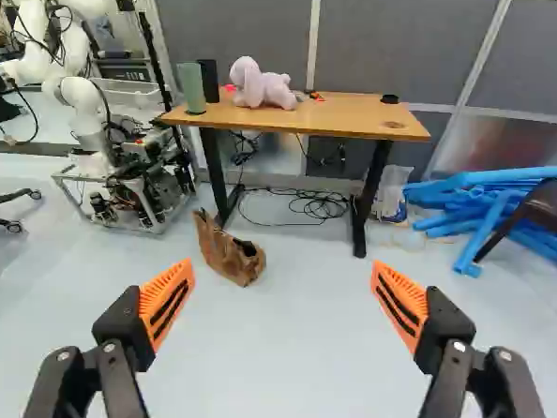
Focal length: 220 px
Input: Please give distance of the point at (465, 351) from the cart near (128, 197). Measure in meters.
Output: About 1.526 m, straight-line.
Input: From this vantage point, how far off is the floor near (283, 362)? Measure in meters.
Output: The floor near (283, 362) sits about 0.844 m away.
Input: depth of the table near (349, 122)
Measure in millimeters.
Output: Depth: 908 mm.
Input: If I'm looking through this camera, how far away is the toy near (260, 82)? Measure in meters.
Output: Close to 0.964 m.
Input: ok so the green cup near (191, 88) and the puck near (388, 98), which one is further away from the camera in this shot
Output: The puck is farther.
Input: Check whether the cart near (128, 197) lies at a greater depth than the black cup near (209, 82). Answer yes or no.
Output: Yes
